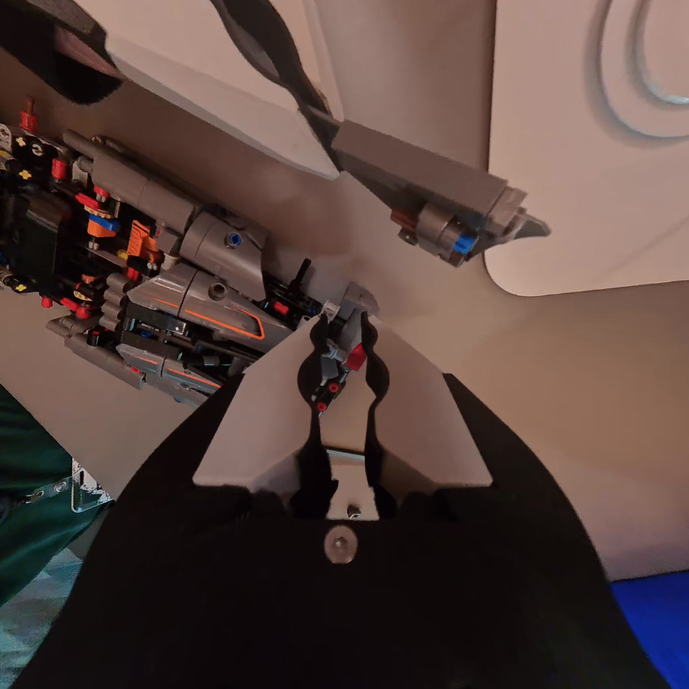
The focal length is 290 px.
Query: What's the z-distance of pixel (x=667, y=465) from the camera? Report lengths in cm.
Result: 21.9
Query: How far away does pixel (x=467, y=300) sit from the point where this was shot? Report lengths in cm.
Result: 18.4
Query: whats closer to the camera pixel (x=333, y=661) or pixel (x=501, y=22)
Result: pixel (x=333, y=661)
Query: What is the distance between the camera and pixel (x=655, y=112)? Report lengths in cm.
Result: 13.2
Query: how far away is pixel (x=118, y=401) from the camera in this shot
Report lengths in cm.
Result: 24.8
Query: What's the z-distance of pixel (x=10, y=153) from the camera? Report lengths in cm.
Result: 14.6
